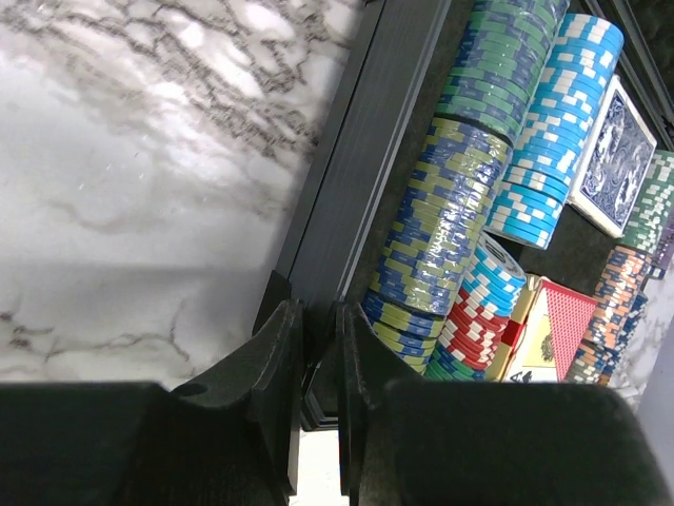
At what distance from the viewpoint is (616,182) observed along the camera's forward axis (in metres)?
0.233

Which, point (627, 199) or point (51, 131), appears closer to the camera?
point (51, 131)

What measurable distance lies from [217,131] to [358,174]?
0.183 ft

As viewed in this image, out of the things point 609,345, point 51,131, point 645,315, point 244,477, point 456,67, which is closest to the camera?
point 244,477

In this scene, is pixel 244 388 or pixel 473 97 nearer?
pixel 244 388

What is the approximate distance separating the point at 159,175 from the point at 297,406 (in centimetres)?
9.2

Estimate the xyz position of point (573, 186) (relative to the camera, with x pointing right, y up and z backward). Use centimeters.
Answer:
(11.4, 3.5, -20.1)

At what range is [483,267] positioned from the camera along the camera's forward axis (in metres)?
0.179

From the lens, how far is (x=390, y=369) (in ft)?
0.275

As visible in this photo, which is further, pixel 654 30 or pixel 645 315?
pixel 645 315

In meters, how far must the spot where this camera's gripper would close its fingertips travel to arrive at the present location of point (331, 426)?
0.045

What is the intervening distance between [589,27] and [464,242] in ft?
0.353

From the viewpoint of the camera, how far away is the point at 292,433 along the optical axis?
0.335 ft

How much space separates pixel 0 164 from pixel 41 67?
3.0 cm

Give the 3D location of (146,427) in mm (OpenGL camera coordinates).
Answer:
(-16, -14, -34)

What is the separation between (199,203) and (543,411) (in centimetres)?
14.5

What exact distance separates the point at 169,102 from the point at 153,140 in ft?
0.046

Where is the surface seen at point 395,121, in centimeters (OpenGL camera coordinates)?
(1.8, 4.4, -13.3)

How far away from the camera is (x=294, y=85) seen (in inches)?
6.50

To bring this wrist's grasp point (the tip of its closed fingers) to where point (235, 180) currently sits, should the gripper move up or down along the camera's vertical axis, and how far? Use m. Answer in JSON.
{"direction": "up", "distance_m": 0.049}

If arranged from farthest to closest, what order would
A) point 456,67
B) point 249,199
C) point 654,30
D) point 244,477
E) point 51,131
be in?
point 654,30 → point 249,199 → point 456,67 → point 51,131 → point 244,477

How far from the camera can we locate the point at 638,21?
0.695ft

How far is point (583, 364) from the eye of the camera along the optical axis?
28.2 cm

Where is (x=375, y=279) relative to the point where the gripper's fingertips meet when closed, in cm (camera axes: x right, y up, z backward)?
(1.9, 1.1, 0.0)

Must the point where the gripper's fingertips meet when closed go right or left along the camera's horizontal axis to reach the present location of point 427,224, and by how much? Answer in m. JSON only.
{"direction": "right", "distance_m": 0.037}

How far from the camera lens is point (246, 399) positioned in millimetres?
63

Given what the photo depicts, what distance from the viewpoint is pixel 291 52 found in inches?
6.31
